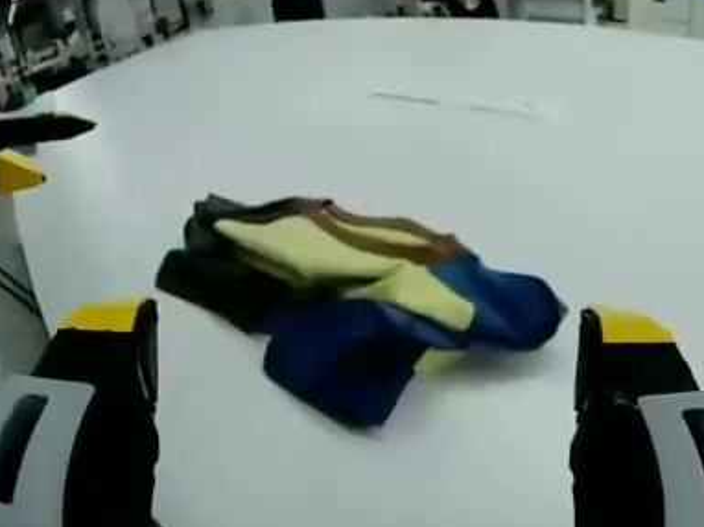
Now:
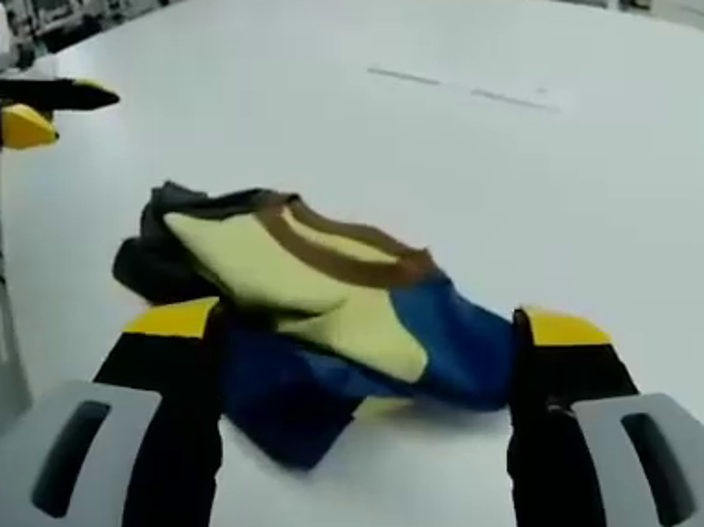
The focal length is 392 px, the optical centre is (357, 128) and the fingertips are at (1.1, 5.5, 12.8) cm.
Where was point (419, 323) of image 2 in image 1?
[459, 286]
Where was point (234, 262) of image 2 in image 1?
[296, 252]
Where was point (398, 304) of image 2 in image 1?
[438, 275]
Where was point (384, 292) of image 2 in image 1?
[424, 266]
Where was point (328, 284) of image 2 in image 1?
[380, 261]
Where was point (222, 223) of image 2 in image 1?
[270, 225]
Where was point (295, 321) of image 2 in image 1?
[360, 289]
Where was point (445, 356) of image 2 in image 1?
[487, 309]
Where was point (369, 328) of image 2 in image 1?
[423, 289]
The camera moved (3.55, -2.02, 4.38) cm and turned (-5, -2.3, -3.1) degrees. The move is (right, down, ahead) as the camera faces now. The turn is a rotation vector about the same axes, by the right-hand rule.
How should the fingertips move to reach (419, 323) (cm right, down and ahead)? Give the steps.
In image 1: (459, 286)
Lens distortion: significant, but it mostly cancels in the depth
Corrected for the turn = (459, 286) rotated by (5, 2.3, 3.1) degrees = (465, 254)
Shift in y = 254 − 323 = -69 px
Pixels from centre = 254 − 128 = 126 px
Depth = (focal length × move down − pixels from centre × move ahead) ÷ shift = (392 × (-2.02) − 126 × 4.38) ÷ (-69) = (-791.84 − 551.88) ÷ (-69) = -1343.72 ÷ (-69) = 19.5 cm
Right of the camera ≈ 3.4 cm
Down from the camera ≈ 10.8 cm
Offset = (right, down, depth) − fingertips = (3.4, 10.8, 19.5) − (1.1, 5.5, 12.8) = (2.3, 5.3, 6.7) cm
Between the fingers? no
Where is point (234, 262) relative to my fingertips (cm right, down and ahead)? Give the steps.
In image 1: (296, 252)
Lens distortion: too large to triangulate
Depth by eye ≈ 20.7 cm
Right of the camera ≈ -7.0 cm
Down from the camera ≈ 7.7 cm
Offset = (right, down, depth) − fingertips = (-7.0, 7.7, 20.7) − (1.1, 5.5, 12.8) = (-8.1, 2.2, 7.9) cm
Between the fingers? no
